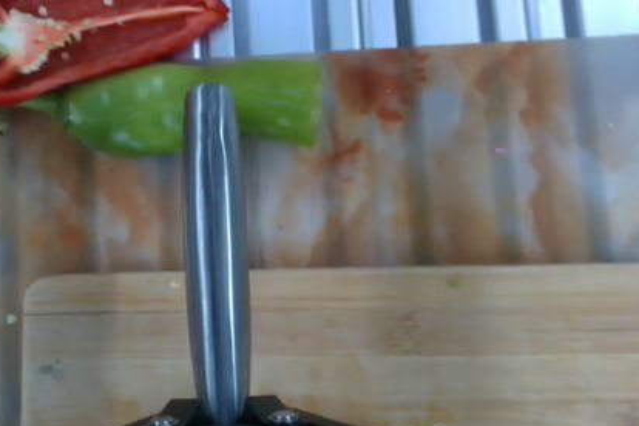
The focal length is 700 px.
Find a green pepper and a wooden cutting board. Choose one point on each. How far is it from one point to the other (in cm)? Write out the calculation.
Green pepper: pixel (119, 110), depth: about 32.2 cm
Wooden cutting board: pixel (551, 360), depth: about 30.5 cm
Gap across the image: about 22.1 cm
Depth gap = 32.2 - 30.5 = 1.7 cm
Straight-line distance = sqrt(gap across the image^2 + depth gap^2) = sqrt(22.1^2 + 1.7^2) = 22.2 cm
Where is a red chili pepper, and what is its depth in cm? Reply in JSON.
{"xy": [81, 30], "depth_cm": 32.4}
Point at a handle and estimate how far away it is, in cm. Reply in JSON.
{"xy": [218, 309], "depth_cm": 15.4}
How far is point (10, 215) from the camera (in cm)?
34.8
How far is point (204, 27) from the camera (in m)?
0.346
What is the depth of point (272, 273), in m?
0.319
